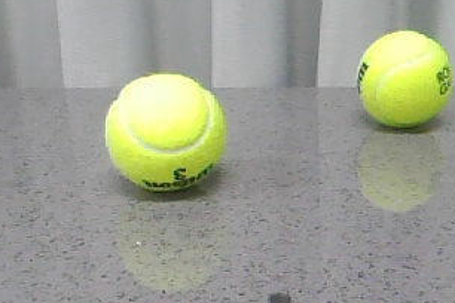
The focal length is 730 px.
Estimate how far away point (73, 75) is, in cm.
66.2
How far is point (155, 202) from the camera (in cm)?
42.6
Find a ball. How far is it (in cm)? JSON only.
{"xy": [164, 129], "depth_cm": 39.9}
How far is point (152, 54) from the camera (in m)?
0.665
